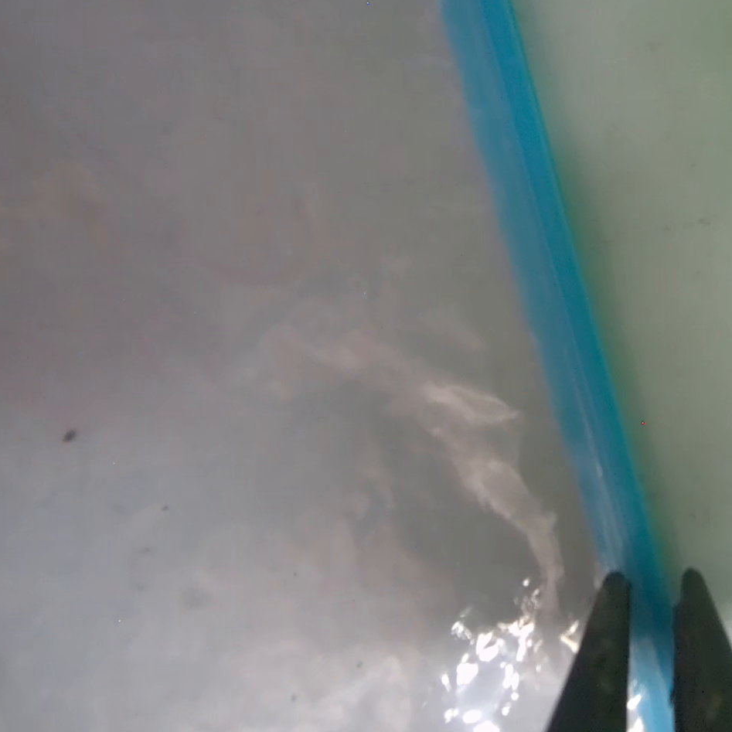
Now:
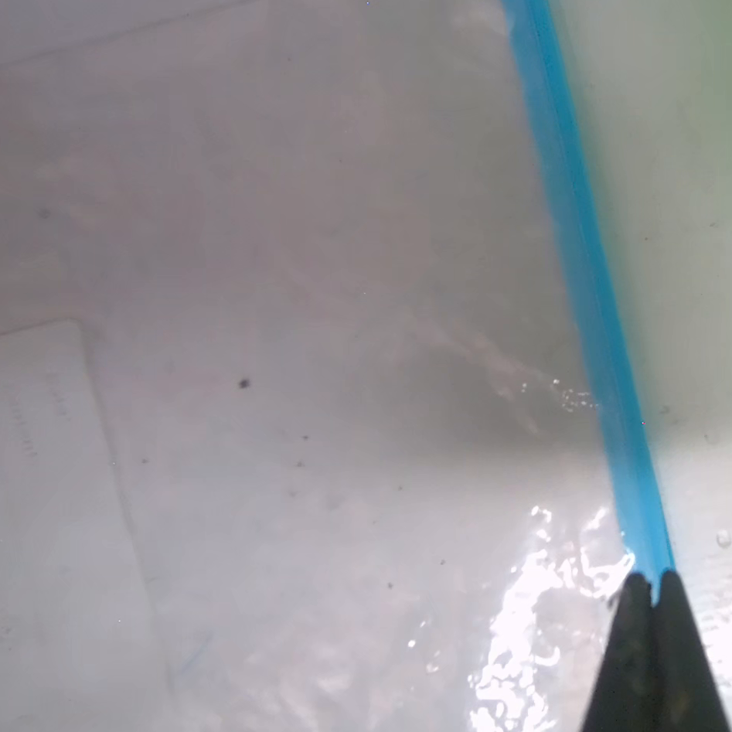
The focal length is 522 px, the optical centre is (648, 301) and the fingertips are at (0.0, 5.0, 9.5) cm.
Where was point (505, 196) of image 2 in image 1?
[420, 158]
